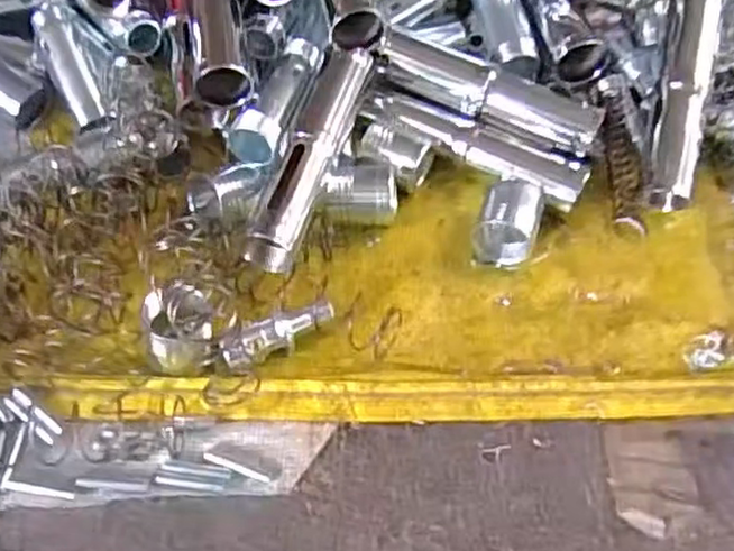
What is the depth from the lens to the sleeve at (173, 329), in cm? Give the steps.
Edge pixels: (178, 283), (178, 375)
Real size across the view ≈ 3.9 cm
Apparent size = 375 - 283 = 92 px
Focal length ≈ 770 px
Distance = focal length * real size / apparent size = 770 * 3.9 / 92 = 32.6 cm
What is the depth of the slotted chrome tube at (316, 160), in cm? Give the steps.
Edge pixels: (356, 50), (260, 267)
Real size across the view ≈ 11.3 cm
Apparent size = sqrt((356 - 260)^2 + (267 - 50)^2) = 237 px
Distance = focal length * real size / apparent size = 770 * 11.3 / 237 = 36.7 cm
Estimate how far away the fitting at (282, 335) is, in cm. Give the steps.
Edge pixels: (220, 360), (332, 304)
Real size across the view ≈ 5.4 cm
Apparent size = sqrt((332 - 220)^2 + (360 - 304)^2) = 125 px
Distance = focal length * real size / apparent size = 770 * 5.4 / 125 = 33.3 cm
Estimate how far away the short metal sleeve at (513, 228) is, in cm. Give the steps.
Edge pixels: (523, 180), (494, 266)
Real size across the view ≈ 4.5 cm
Apparent size = sqrt((523 - 494)^2 + (266 - 180)^2) = 91 px
Distance = focal length * real size / apparent size = 770 * 4.5 / 91 = 38.1 cm
